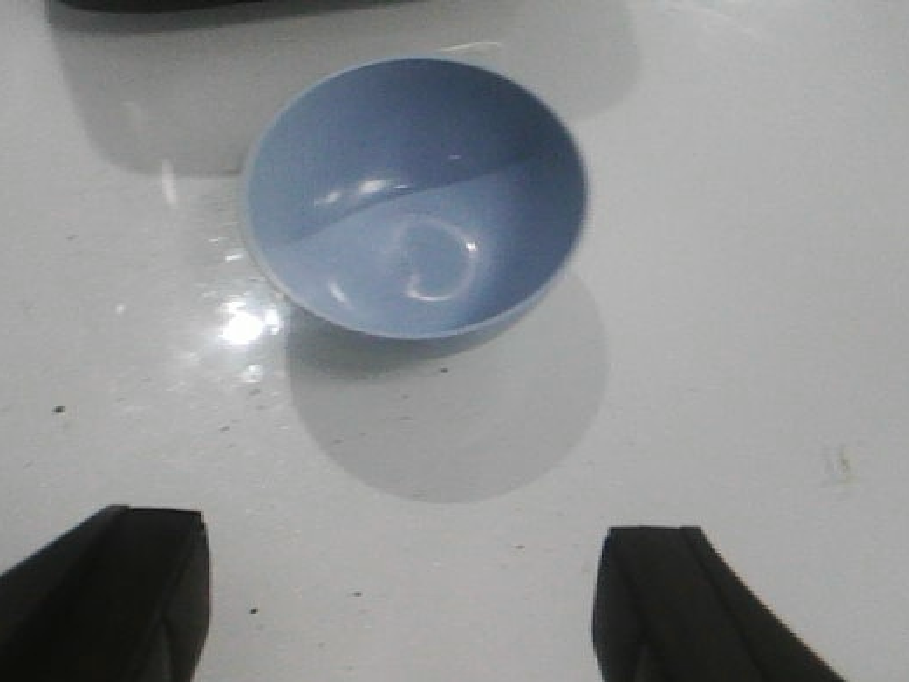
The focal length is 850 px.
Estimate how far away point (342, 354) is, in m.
0.36
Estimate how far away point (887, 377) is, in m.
0.35
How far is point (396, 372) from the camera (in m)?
0.36
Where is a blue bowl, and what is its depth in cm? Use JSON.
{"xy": [416, 190], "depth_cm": 38.5}
